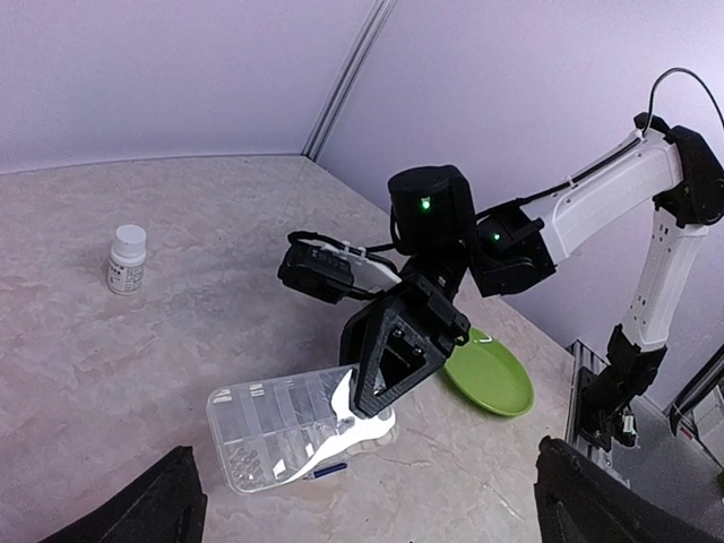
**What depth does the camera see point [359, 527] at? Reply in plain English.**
Relative to the camera, point [359, 527] sits at a depth of 250 mm.

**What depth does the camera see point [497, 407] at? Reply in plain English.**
Relative to the camera, point [497, 407] sits at a depth of 429 mm.

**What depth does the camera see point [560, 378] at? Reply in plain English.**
Relative to the camera, point [560, 378] sits at a depth of 574 mm.

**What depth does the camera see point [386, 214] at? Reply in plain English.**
Relative to the camera, point [386, 214] sits at a depth of 797 mm.

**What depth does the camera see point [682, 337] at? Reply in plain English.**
Relative to the camera, point [682, 337] sits at a depth of 614 mm.

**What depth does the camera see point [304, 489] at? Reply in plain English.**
Relative to the camera, point [304, 489] sits at a depth of 260 mm.

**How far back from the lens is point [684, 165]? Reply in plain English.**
Seen from the camera, point [684, 165] lies at a depth of 297 mm.

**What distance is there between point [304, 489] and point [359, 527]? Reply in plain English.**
The 3D distance between point [304, 489] and point [359, 527] comes to 49 mm.

